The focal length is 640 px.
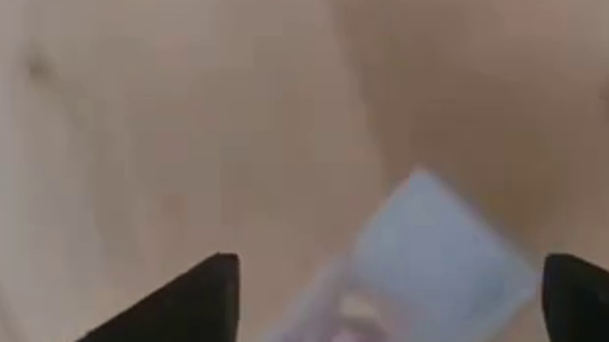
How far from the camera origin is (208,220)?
142mm

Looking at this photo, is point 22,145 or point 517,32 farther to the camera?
point 22,145

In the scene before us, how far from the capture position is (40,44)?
0.138 m

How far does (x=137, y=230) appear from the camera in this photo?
0.146 metres

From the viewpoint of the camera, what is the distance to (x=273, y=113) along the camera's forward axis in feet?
0.441

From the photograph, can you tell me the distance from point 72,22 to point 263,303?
0.238 feet

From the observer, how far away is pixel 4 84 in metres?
0.142

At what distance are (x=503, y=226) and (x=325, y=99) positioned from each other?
4.6 cm

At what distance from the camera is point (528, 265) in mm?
134

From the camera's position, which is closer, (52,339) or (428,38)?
(428,38)

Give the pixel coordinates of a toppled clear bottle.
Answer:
(388, 323)

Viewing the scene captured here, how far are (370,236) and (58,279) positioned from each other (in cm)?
7.3

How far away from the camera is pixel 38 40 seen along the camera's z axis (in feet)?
0.454

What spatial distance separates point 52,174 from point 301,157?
56mm

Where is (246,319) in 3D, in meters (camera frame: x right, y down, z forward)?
(-0.013, 0.034, 0.147)

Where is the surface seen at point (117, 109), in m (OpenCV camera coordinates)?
(-0.039, -0.013, 0.139)

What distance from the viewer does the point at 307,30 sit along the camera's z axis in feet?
0.423
